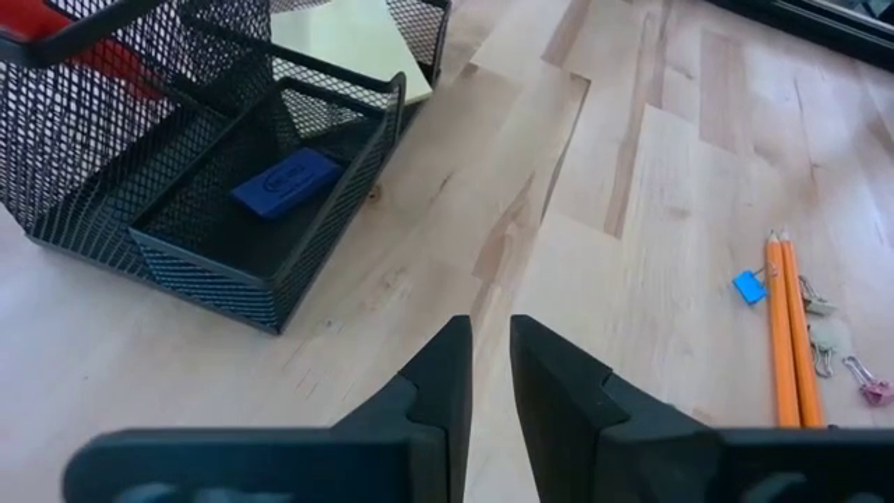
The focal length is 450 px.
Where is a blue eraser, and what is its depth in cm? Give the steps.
Position in the image: (287, 182)
Edges: (245, 209), (328, 159)
Apparent span = √((328 - 245)² + (209 - 159)²) = 97 px
True span ≈ 4.6 cm
Depth = focal length × true span / apparent span = 450 × 4.6 / 97 = 21.3 cm
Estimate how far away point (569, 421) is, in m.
0.067
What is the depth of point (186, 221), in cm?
18.8
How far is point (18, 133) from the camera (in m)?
0.152
